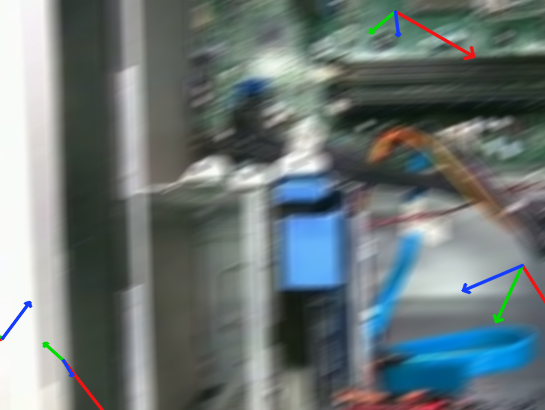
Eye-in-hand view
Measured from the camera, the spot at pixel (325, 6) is 0.319 metres away.
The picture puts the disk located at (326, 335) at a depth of 0.190 metres.
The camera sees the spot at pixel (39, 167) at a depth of 0.375 metres.
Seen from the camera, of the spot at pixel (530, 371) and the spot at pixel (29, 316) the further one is the spot at pixel (29, 316).
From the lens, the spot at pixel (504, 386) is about 0.322 metres away.
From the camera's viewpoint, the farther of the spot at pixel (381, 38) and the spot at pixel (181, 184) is the spot at pixel (381, 38).
